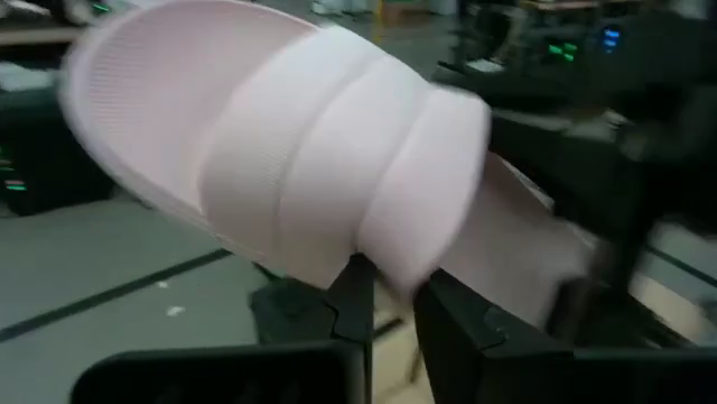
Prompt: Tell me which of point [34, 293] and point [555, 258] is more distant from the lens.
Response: Point [34, 293]

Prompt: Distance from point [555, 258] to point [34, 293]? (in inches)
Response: 82.7 inches

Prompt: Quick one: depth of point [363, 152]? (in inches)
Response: 3.6 inches

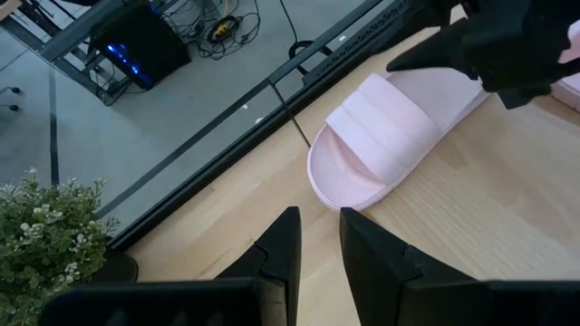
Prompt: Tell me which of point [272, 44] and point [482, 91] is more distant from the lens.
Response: Point [272, 44]

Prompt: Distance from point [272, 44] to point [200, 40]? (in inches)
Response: 29.9 inches

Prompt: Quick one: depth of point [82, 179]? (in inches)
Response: 83.6 inches

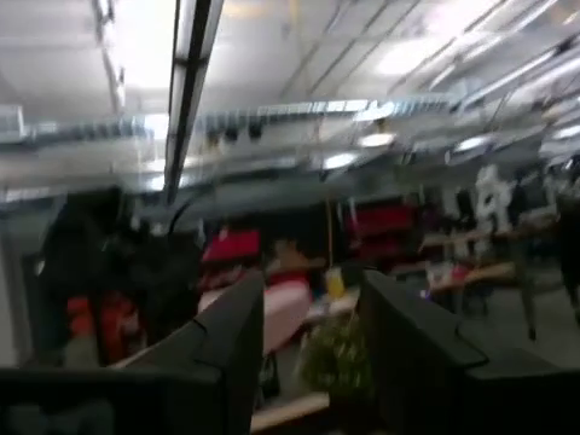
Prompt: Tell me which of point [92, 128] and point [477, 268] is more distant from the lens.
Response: Point [92, 128]

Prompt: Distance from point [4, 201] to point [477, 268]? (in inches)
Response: 171.9 inches

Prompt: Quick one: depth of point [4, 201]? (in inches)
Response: 148.4 inches

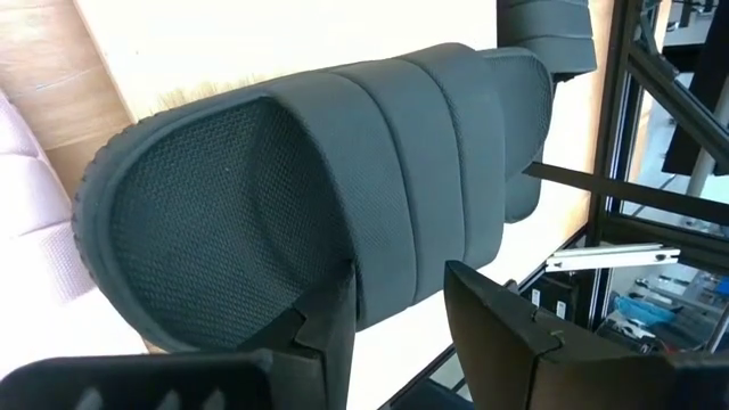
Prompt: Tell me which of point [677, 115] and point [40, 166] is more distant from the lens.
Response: Point [677, 115]

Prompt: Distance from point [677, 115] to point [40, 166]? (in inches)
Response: 21.0 inches

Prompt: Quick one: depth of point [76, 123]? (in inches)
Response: 5.6 inches

